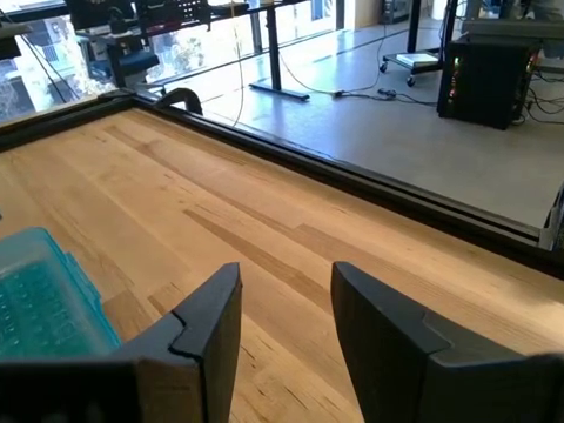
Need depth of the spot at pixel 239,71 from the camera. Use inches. 147.0
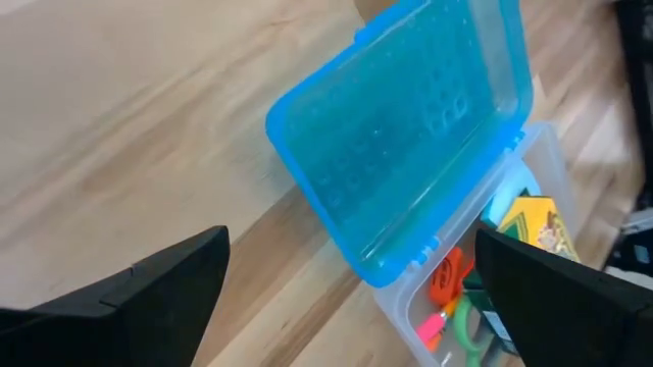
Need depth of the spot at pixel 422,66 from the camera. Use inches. 9.8
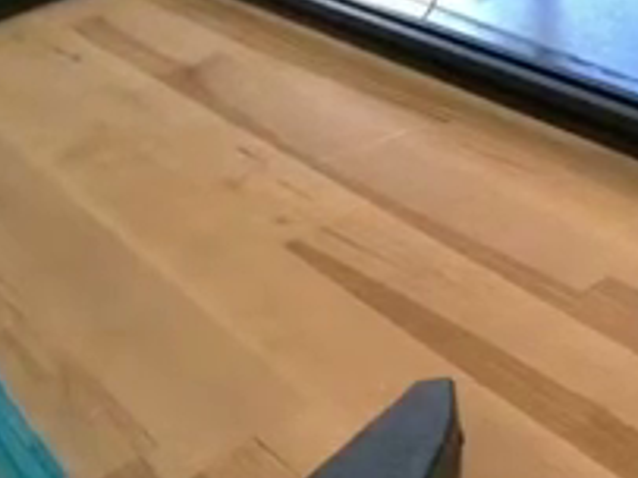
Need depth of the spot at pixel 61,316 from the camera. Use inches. 16.7
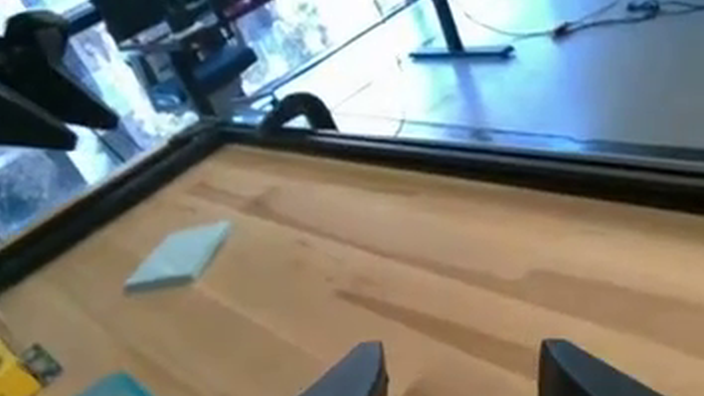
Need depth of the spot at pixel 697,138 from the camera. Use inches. 78.1
